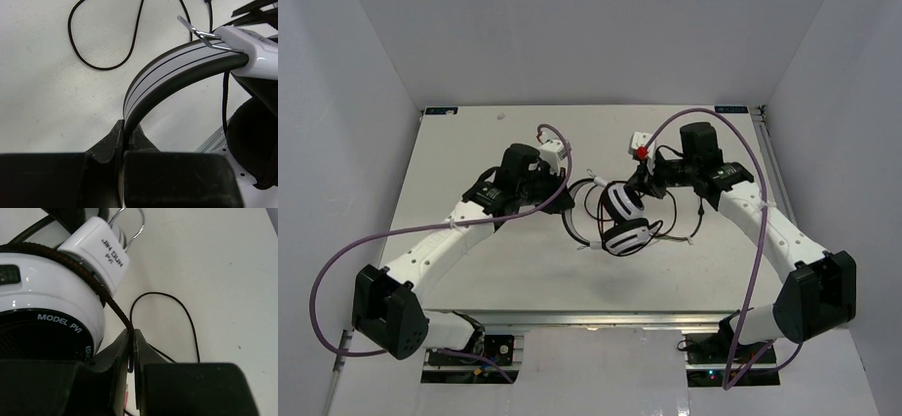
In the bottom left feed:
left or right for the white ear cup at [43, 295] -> Left
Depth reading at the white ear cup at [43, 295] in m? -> 0.076 m
